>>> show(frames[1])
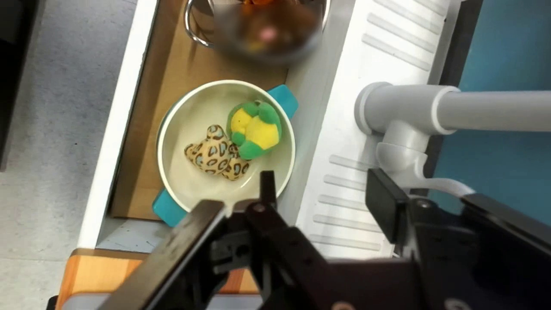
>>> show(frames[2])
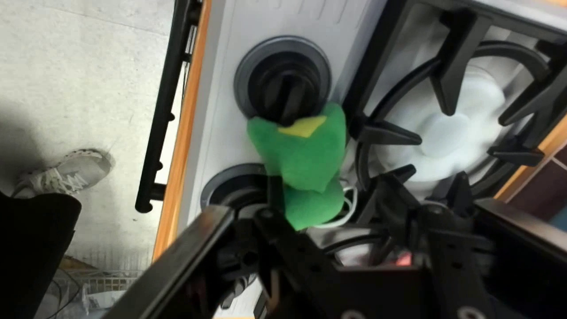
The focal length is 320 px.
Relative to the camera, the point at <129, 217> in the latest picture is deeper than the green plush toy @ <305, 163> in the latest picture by 0.862 m.
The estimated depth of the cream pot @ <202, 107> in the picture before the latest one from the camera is 0.286 m.
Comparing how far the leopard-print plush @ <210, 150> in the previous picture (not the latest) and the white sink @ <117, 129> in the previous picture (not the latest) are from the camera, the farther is the leopard-print plush.
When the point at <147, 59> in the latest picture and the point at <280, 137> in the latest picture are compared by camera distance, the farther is the point at <147, 59> in the latest picture.
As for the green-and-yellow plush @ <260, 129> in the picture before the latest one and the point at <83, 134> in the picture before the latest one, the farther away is the point at <83, 134> in the picture before the latest one.
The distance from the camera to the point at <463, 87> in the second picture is 0.171 m.
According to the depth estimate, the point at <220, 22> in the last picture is 0.139 m from the camera.
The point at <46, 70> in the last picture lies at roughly 0.702 m from the camera.
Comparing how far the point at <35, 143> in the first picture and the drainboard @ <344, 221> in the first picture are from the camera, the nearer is the drainboard @ <344, 221> in the first picture.
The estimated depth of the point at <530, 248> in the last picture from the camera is 0.099 m.
